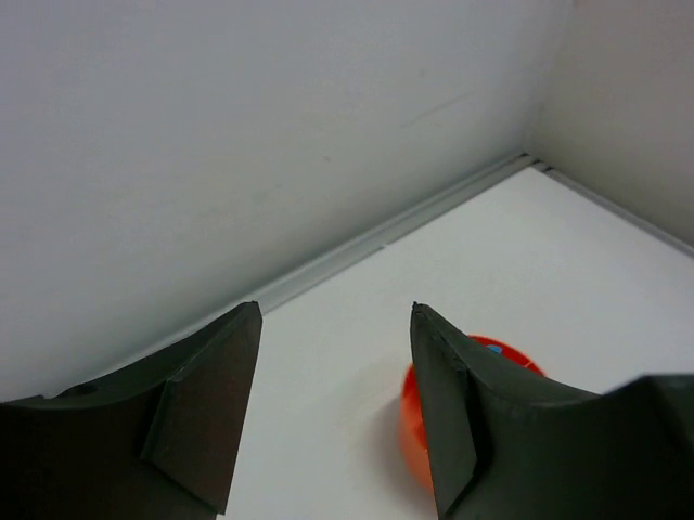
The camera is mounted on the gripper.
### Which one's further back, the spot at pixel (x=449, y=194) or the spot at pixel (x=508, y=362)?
the spot at pixel (x=449, y=194)

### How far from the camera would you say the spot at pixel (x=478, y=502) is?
7.6 centimeters

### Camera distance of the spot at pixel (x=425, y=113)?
65.3 centimeters

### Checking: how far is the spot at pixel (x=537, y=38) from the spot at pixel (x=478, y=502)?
81.6 centimeters

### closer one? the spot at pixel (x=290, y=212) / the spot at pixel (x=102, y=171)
the spot at pixel (x=102, y=171)

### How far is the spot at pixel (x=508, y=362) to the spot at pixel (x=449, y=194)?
72.5 centimeters

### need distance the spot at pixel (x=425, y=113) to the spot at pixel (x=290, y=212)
26.2 centimeters

